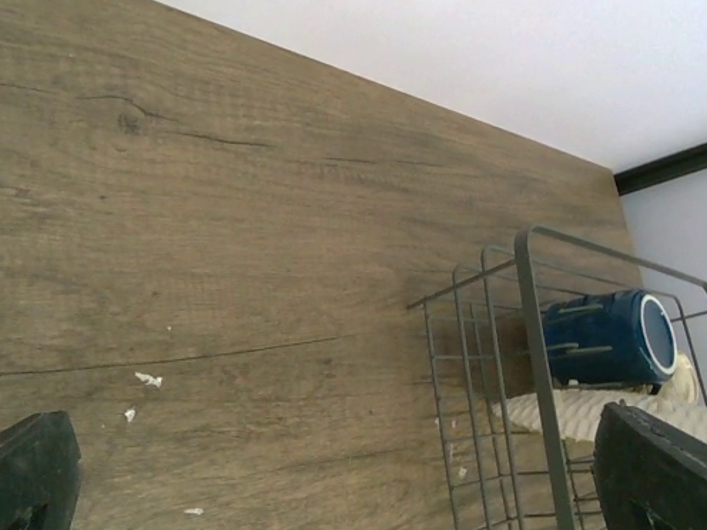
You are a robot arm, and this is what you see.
distance from camera to point [10, 161] (millimetres)? about 263mm
Say how far point [351, 473] is from point [592, 376]. Measure in millimetres. about 263mm
Say the depth of point [224, 264]. Measure in millimetres. about 335mm
Let me know the depth of point [324, 234]. Measure in millimetres. about 399mm
In this picture, how far from the camera is point [134, 458] (millimetres)? about 272mm
